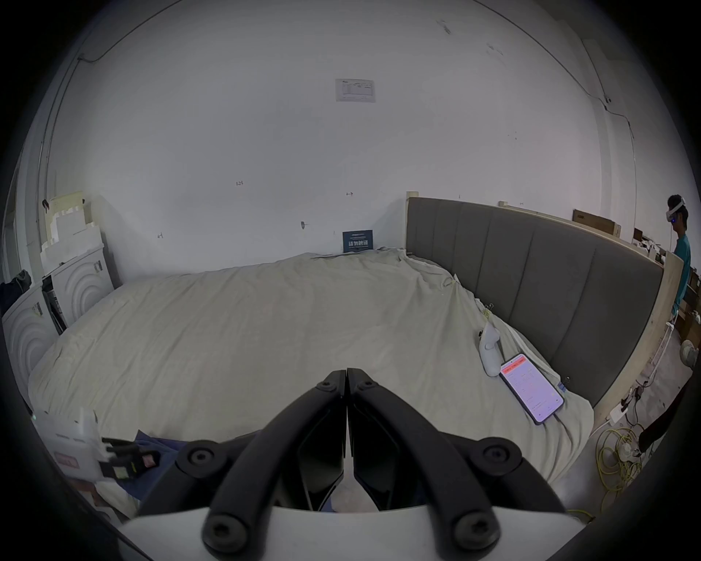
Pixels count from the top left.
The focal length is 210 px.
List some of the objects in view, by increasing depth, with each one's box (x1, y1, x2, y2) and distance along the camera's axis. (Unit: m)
- white handheld device: [479, 321, 503, 377], 0.358 m
- dark blue sign: [343, 230, 373, 253], 1.213 m

